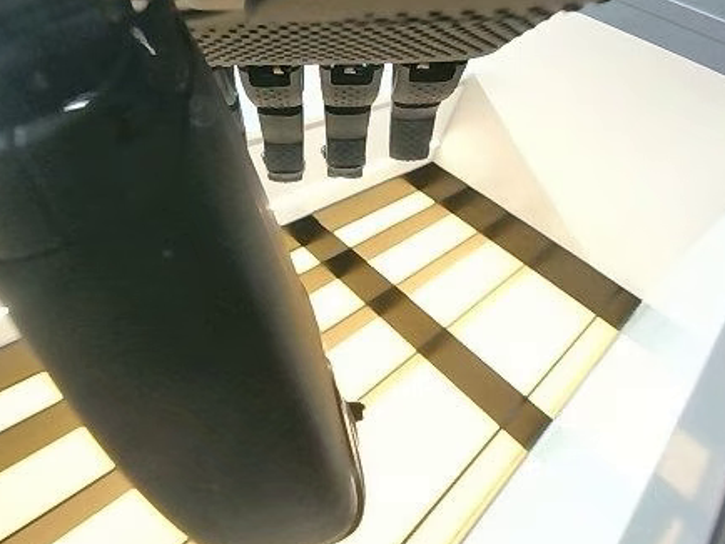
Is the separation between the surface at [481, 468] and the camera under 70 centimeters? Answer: no
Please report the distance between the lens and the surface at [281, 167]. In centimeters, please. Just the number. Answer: 18
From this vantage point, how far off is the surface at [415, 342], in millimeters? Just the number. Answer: 1124
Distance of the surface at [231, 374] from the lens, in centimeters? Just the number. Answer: 6
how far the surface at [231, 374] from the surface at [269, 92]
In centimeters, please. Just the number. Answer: 10
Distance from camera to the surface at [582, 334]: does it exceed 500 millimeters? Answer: yes
